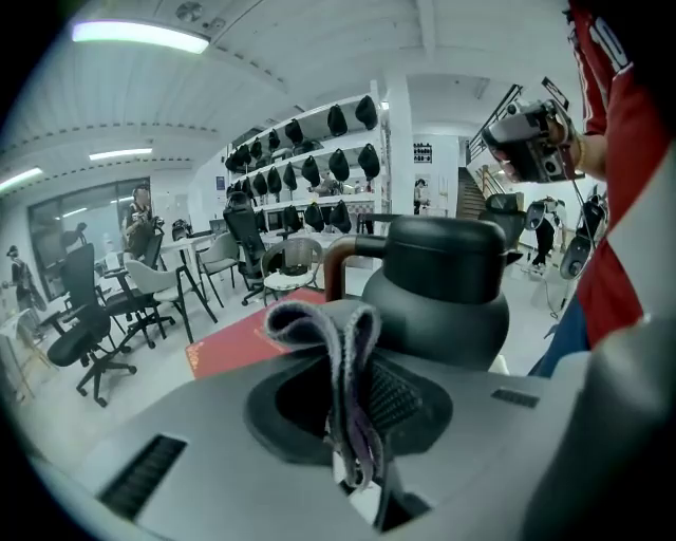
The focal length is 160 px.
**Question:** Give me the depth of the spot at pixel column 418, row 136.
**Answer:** 583cm

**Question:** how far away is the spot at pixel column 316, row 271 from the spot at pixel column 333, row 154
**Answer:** 94cm

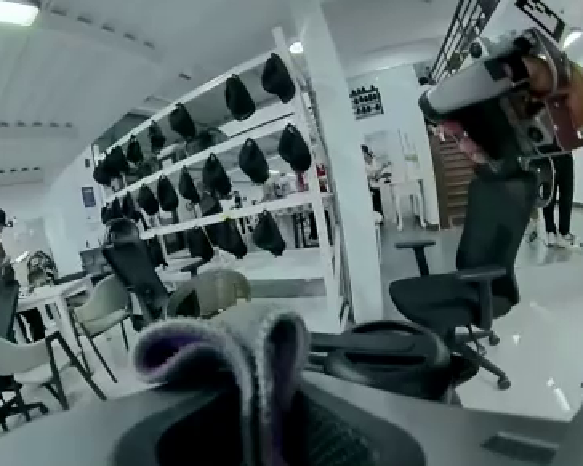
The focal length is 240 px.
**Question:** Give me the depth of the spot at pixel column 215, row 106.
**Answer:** 168cm

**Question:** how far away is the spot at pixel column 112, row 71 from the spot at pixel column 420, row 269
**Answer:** 331cm

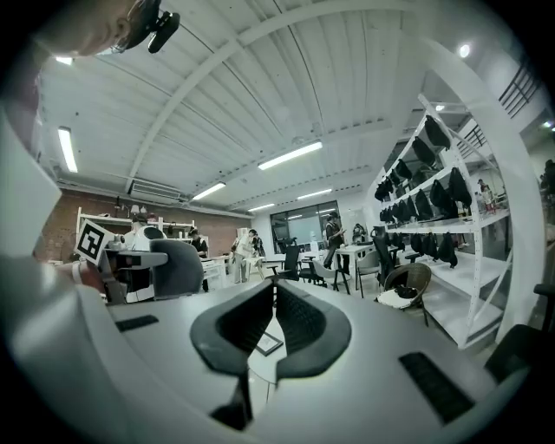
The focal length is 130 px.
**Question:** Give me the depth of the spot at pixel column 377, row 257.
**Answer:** 164cm

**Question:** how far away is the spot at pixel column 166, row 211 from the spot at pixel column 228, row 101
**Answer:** 382cm

